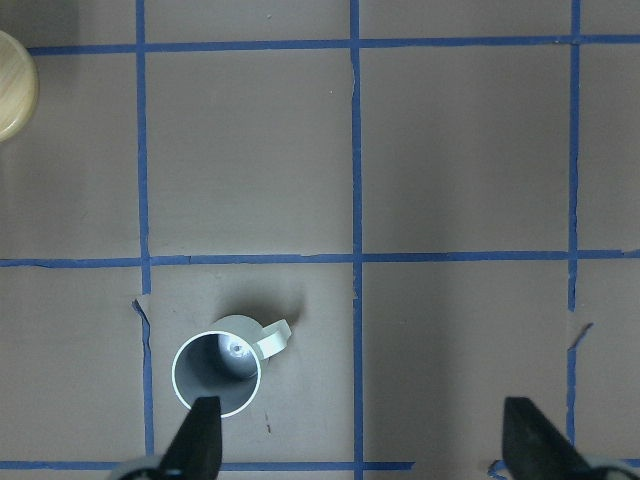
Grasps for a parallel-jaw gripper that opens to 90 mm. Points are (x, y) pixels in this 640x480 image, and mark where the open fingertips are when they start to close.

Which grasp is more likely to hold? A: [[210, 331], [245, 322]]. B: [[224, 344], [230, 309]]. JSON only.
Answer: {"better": "B", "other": "finger_hits_object"}

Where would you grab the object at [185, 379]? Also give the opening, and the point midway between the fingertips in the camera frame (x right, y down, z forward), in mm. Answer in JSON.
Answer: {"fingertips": [[219, 324], [226, 414]], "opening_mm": 90, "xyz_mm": [-100, 128, 454]}

